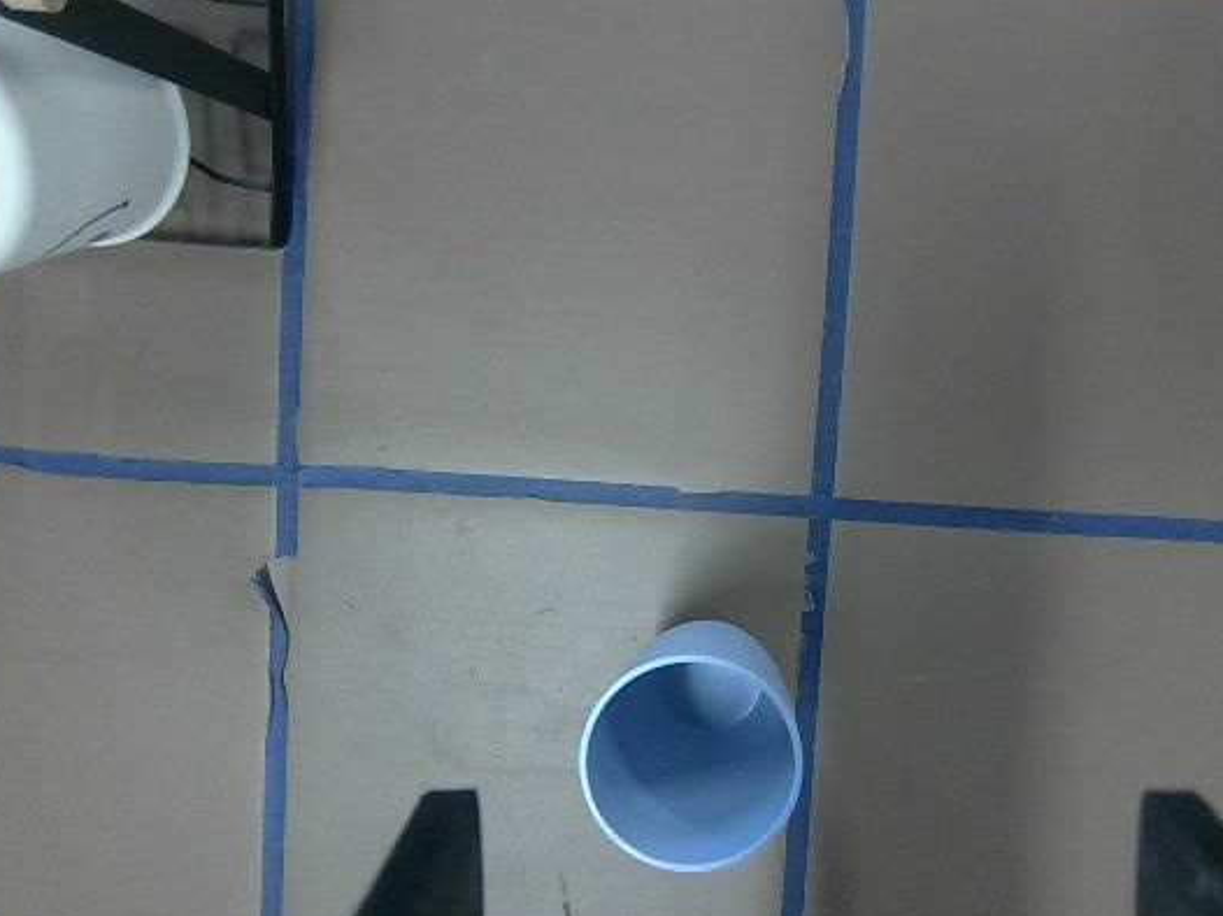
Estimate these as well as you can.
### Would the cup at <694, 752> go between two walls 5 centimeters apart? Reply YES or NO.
NO.

